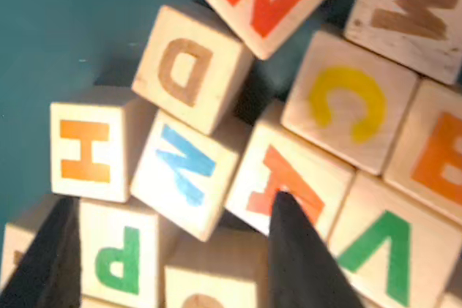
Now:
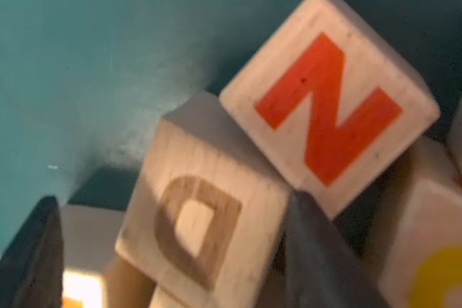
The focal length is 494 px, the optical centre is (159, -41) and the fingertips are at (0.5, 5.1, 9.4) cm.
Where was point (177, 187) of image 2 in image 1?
[173, 46]
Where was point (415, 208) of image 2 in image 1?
[313, 47]
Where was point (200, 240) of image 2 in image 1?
[186, 77]
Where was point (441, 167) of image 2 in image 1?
[330, 27]
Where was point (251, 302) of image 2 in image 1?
[217, 111]
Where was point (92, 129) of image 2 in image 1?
[110, 33]
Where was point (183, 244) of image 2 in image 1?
[176, 80]
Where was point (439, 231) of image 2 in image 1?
[326, 59]
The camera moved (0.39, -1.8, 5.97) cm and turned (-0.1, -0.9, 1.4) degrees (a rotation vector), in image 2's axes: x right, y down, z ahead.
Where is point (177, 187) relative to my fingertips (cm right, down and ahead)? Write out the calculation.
Same point in image 1: (173, 46)
Lens distortion: small
Corrected for the turn = (173, 46) rotated by (0.1, 0.9, -1.4) degrees = (183, 45)
Parallax in y = 45 - 187 = -142 px
Pixels from centre = 45 - (-41) = 86 px
Depth = (focal length * move down - pixels from centre * move ahead) / parallax = (494 * (-1.8) - 86 * 5.97) / (-142) = (-889.2 - 513.42) / (-142) = -1402.62 / (-142) = 9.9 cm
Right of the camera ~ 0.4 cm
Down from the camera ~ 4.3 cm
Offset = (right, down, depth) - fingertips = (0.4, 4.3, 9.9) - (0.5, 5.1, 9.4) = (-0.1, -0.8, 0.5) cm
Between the fingers? maybe
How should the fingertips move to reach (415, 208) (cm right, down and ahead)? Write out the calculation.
Same point in image 1: (313, 47)
Lens distortion: small
Corrected for the turn = (313, 47) rotated by (0.1, 0.9, -1.4) degrees = (324, 43)
Parallax in y = 43 - 208 = -165 px
Pixels from centre = 43 - (-41) = 84 px
Depth = (focal length * move down - pixels from centre * move ahead) / parallax = (494 * (-1.8) - 84 * 5.97) / (-165) = (-889.2 - 501.48) / (-165) = -1390.68 / (-165) = 8.4 cm
Right of the camera ~ 4.4 cm
Down from the camera ~ 4.0 cm
Offset = (right, down, depth) - fingertips = (4.4, 4.0, 8.4) - (0.5, 5.1, 9.4) = (3.9, -1.1, -1.0) cm
Between the fingers? maybe
